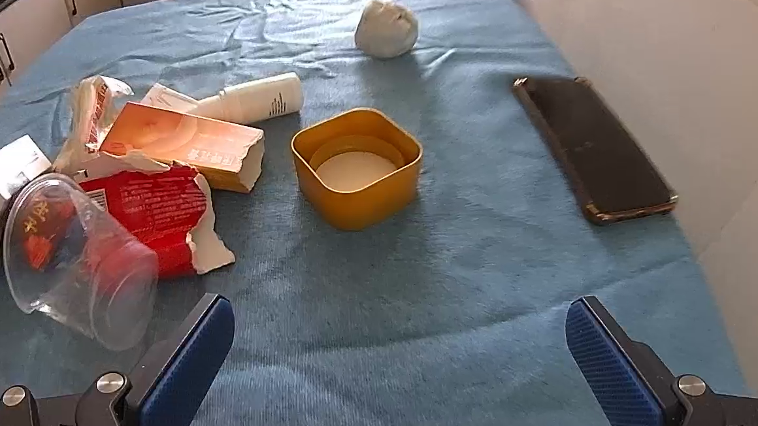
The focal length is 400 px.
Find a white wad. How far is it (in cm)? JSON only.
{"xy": [387, 28], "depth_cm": 34.5}
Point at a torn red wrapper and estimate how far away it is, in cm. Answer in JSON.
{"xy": [158, 214], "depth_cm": 20.9}
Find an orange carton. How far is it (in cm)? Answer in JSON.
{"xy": [184, 142], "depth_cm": 22.4}
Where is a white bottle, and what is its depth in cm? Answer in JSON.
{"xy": [263, 100], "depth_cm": 27.7}
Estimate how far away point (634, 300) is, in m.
0.193
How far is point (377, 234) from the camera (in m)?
0.225
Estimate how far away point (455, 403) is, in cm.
15.6
